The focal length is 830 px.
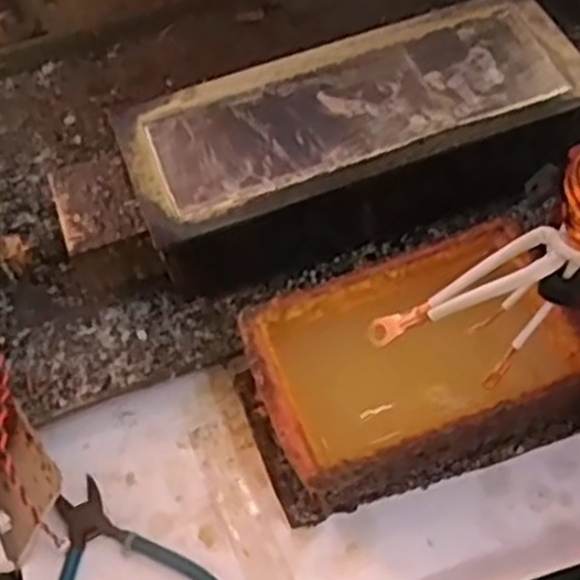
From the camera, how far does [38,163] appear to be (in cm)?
72.2

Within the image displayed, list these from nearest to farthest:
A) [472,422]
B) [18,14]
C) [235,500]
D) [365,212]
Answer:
[472,422] < [235,500] < [365,212] < [18,14]

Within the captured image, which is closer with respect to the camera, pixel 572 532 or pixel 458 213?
pixel 572 532

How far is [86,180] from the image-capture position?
61.1 cm

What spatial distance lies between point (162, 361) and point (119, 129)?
17.3 centimetres

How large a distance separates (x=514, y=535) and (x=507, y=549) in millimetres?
11

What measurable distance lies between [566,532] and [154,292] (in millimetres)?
336

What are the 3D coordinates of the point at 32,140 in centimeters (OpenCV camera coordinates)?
(-22.2, -12.8, 73.8)

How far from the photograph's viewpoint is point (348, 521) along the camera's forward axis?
1.697 ft

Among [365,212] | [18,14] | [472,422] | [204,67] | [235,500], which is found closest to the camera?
[472,422]

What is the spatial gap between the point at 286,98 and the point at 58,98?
25.0 cm

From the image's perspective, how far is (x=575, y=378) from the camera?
483mm

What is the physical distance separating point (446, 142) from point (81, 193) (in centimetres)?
26.1

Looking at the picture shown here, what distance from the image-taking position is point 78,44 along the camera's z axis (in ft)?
2.626

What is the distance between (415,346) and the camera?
545mm

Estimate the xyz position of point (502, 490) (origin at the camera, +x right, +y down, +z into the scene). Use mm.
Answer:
(135, 128, 517)

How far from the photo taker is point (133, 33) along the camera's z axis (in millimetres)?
804

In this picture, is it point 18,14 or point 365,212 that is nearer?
point 365,212

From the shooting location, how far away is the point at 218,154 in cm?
59.5

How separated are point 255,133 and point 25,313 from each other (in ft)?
0.711

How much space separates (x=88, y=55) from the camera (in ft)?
2.608

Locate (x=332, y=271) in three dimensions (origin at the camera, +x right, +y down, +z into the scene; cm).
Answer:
(3.2, -1.4, 62.4)

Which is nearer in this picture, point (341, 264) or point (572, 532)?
point (572, 532)
